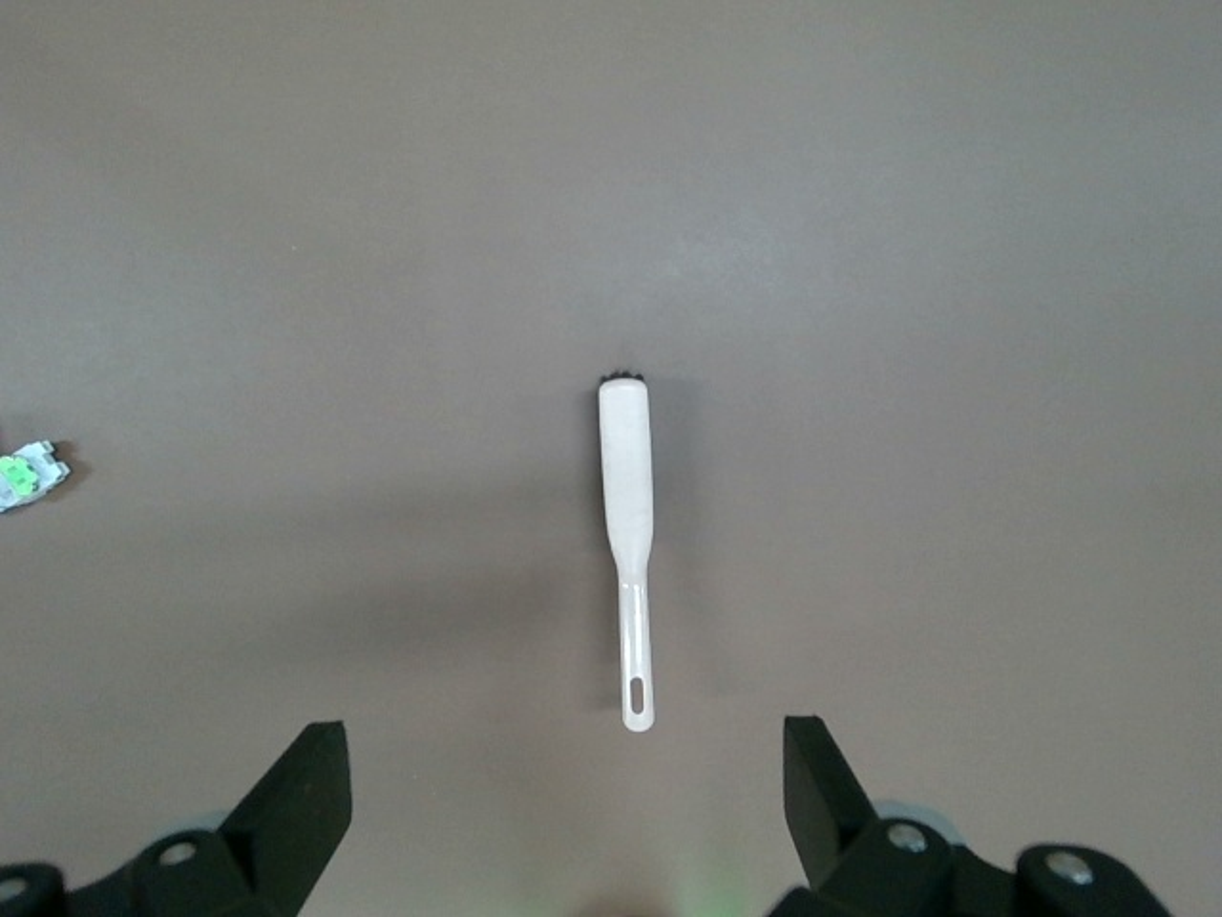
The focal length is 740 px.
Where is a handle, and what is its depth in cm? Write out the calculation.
Position in the image: (634, 593)
Endpoints: (633, 582), (639, 730)
Apparent span = sqrt((639 - 633)^2 + (730 - 582)^2) = 148 px
True span: about 12.7 cm
Distance = focal length * true span / apparent span = 740 * 12.7 / 148 = 63.5 cm
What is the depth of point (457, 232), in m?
0.602
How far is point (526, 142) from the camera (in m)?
0.591
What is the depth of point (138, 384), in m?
0.623
